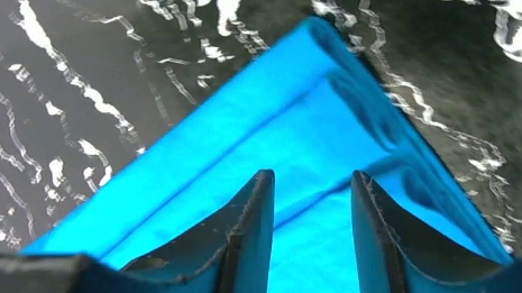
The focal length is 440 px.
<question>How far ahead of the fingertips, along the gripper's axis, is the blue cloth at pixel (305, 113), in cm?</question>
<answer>6.0 centimeters</answer>
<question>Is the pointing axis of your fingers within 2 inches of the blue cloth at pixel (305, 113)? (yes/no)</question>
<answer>yes</answer>
